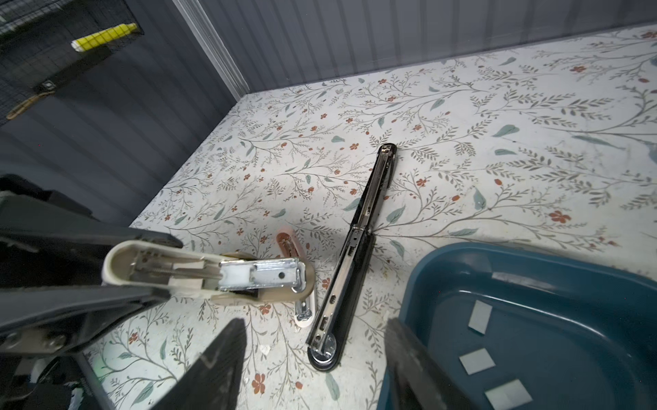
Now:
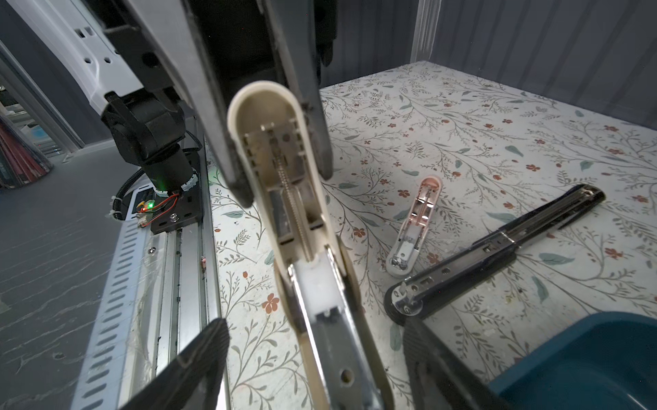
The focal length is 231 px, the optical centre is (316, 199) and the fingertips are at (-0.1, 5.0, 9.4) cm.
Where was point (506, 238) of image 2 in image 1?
[358, 229]
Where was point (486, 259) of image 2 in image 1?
[353, 260]
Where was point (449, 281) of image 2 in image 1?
[340, 304]
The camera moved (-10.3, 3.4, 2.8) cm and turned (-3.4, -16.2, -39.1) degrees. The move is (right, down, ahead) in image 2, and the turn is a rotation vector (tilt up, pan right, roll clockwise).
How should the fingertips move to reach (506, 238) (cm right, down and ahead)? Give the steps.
Same point in image 1: (358, 229)
Lens distortion: small
Without the rotation = (358, 229) rotated by (3.4, 16.2, 39.1) degrees = (398, 262)
Parallax in x = 398 − 506 = -108 px
Pixels from centre = 398 − 316 = 82 px
Depth = (focal length × move right − pixels from centre × move ahead) ÷ parallax = (231 × (-10.3) − 82 × 2.8) ÷ (-108) = (-2379.3 − 229.6) ÷ (-108) = -2608.9 ÷ (-108) = 24.2 cm
Right of the camera ≈ 20.1 cm
Down from the camera ≈ 3.8 cm
Offset = (right, down, depth) − fingertips = (20.1, 3.8, 24.2) − (-0.1, 5.0, 9.4) = (20.2, -1.2, 14.8) cm
Between the fingers? no
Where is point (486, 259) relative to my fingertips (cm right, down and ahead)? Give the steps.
Same point in image 1: (353, 260)
Lens distortion: small
Without the rotation = (353, 260) rotated by (3.4, 16.2, 39.1) degrees = (372, 282)
Parallax in x = 372 − 486 = -114 px
Pixels from centre = 372 − 316 = 56 px
Depth = (focal length × move right − pixels from centre × move ahead) ÷ parallax = (231 × (-10.3) − 56 × 2.8) ÷ (-114) = (-2379.3 − 156.8) ÷ (-114) = -2536.1 ÷ (-114) = 22.2 cm
Right of the camera ≈ 16.4 cm
Down from the camera ≈ 5.5 cm
Offset = (right, down, depth) − fingertips = (16.4, 5.5, 22.2) − (-0.1, 5.0, 9.4) = (16.5, 0.5, 12.8) cm
Between the fingers? no
